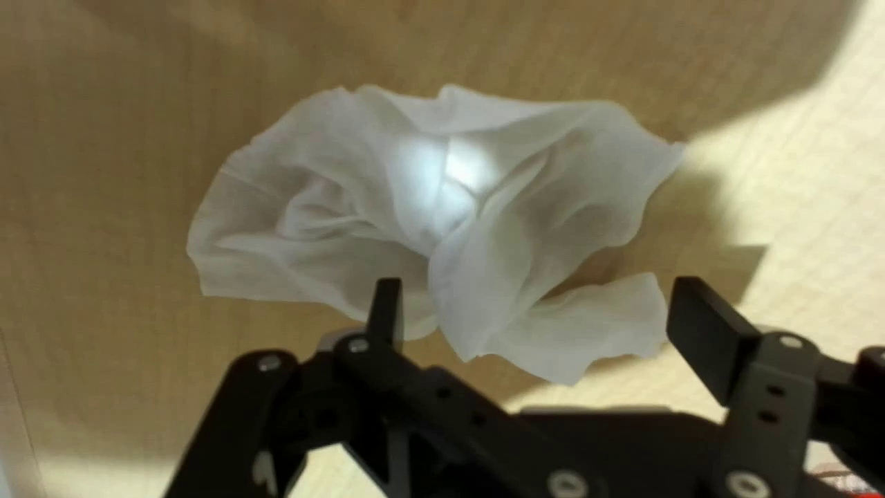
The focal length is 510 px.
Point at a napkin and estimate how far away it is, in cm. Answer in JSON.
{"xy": [477, 228], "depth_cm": 14.7}
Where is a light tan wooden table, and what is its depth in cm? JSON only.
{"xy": [104, 359], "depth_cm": 20.1}
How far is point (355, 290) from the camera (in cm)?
17.0
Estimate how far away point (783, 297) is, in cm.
19.2
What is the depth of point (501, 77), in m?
0.13
